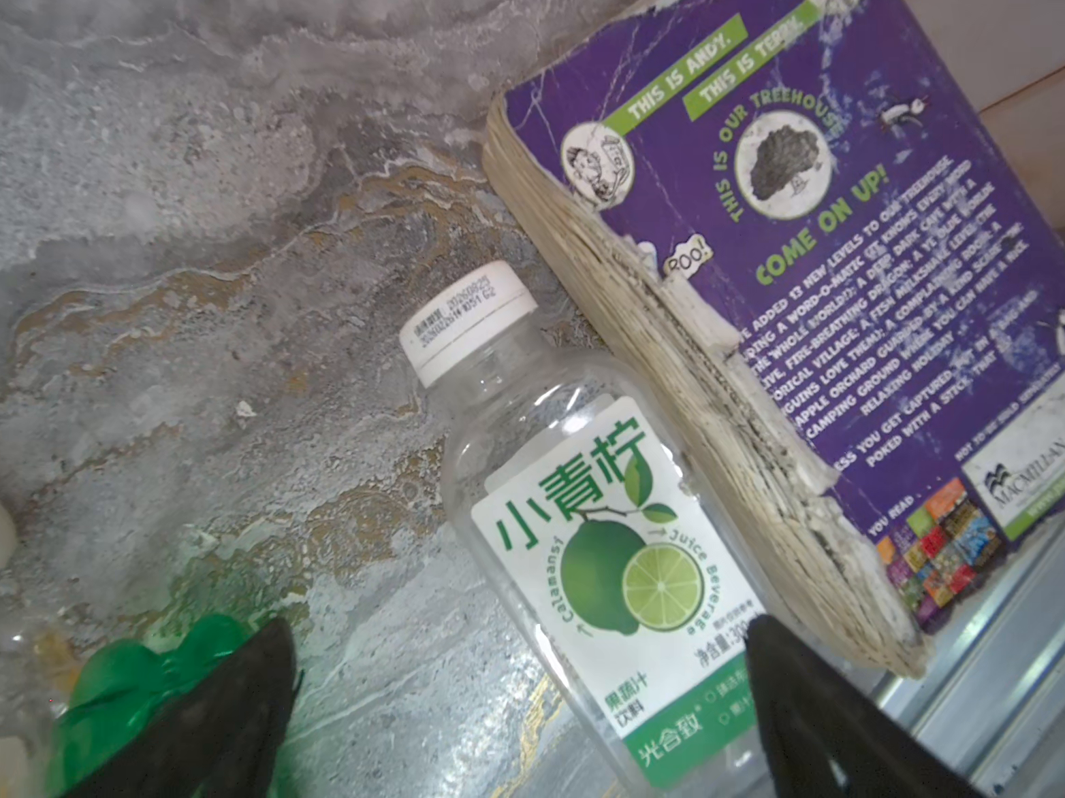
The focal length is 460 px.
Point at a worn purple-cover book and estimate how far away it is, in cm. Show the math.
Location: (762, 127)
Endpoints: (740, 344), (990, 137)
Span in the image = √((990 − 740)² + (344 − 137)²) = 325 px
True span ≈ 10.3 cm
Distance from the camera = focal length × true span / span in the image = 460 × 10.3 / 325 = 14.6 cm
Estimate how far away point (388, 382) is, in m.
0.163
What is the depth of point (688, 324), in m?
0.129
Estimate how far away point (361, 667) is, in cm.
16.7
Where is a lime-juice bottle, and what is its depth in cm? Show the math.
Location: (602, 541)
Endpoints: (501, 598), (697, 474)
Span in the image = √((697 − 501)² + (598 − 474)²) = 232 px
True span ≈ 6.2 cm
Distance from the camera = focal length × true span / span in the image = 460 × 6.2 / 232 = 12.3 cm
